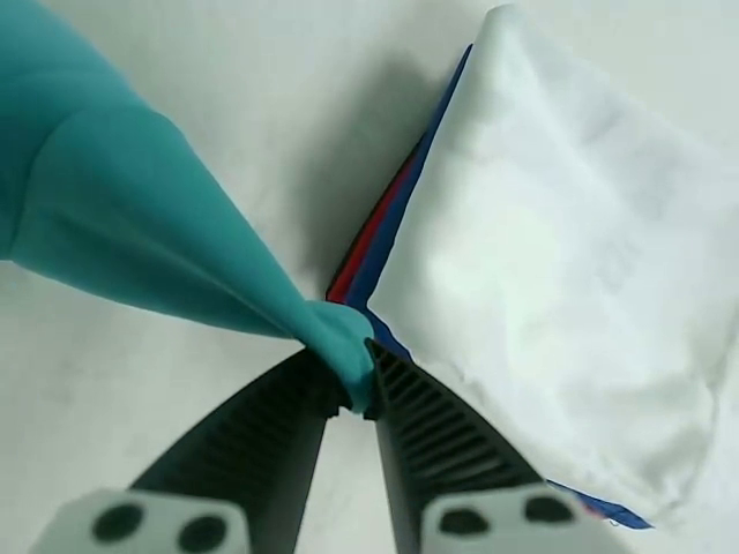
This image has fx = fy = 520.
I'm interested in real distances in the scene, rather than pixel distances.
- Based on this photo, what's the distance between the spot at pixel (244, 166) and the spot at pixel (271, 165)? Round it.
- 0.01 m
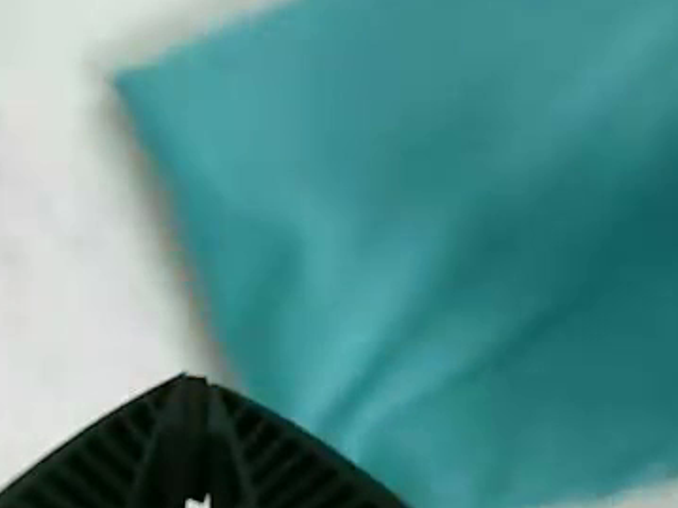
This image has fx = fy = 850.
- Based on this photo, what's the distance between the spot at pixel (74, 27) and the spot at pixel (295, 48)? Round it.
- 0.06 m
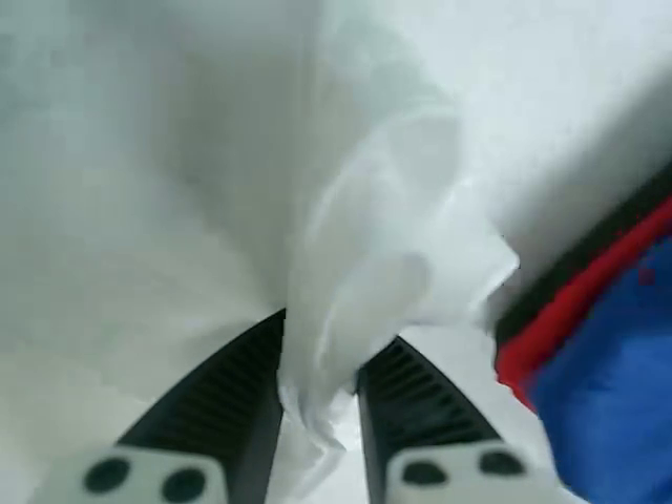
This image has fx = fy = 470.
- Based on this photo, what's the distance between the spot at pixel (212, 392) and the spot at pixel (471, 381)?
A. 0.13 m
B. 0.22 m
- A.
